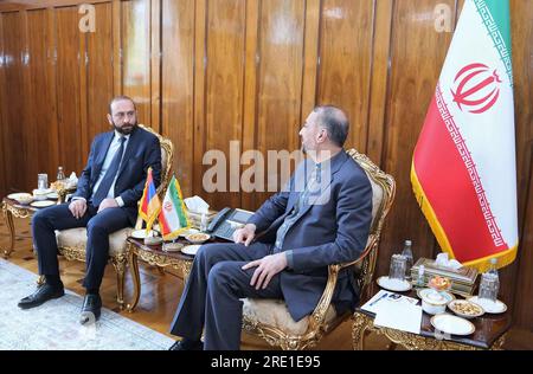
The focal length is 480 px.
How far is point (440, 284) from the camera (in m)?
2.129
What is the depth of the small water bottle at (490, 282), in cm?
207.2
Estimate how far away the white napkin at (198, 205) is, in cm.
309.4
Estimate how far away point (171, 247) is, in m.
2.568
